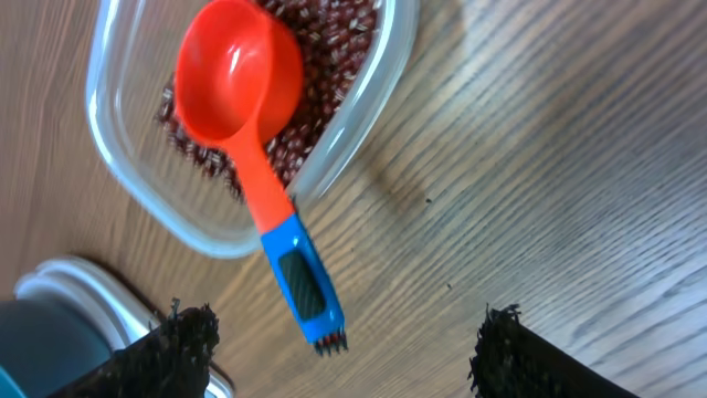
From the hand's current position, the orange scoop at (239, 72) is to the left.
The orange scoop has a depth from the camera of 0.173 m.
